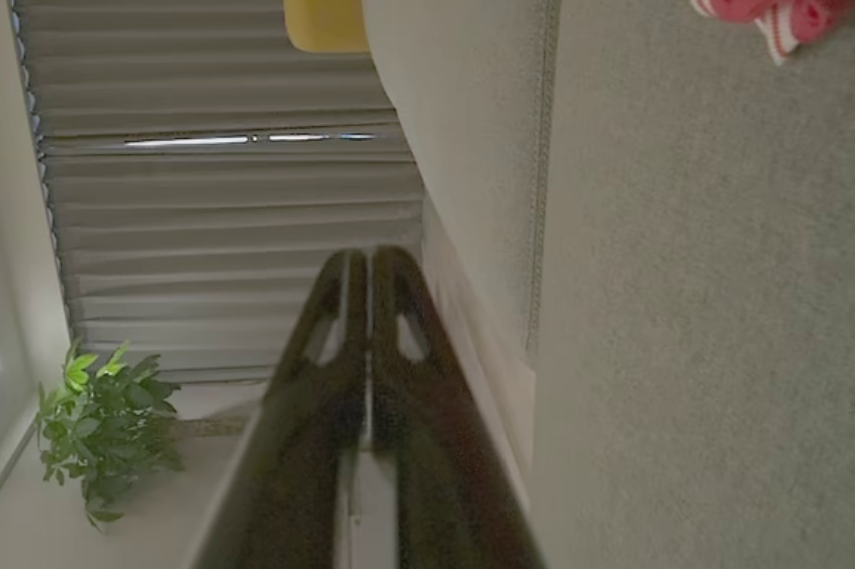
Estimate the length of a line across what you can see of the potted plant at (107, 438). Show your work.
Real span: about 75.9 cm
Edges: (106, 357), (109, 521)
Span in pixels = sqrt((109 - 106)^2 + (521 - 357)^2) = 164 px
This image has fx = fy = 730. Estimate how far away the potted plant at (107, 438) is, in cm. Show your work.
Distance from the camera = focal length * real span / span in pixels = 730 * 75.9 / 164 = 337.8 cm
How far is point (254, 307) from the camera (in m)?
4.131
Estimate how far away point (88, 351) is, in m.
4.184
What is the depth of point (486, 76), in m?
0.632
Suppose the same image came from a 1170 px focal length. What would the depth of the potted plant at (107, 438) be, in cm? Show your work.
Distance from the camera = focal length * real span / span in pixels = 1170 * 75.9 / 164 = 541.5 cm
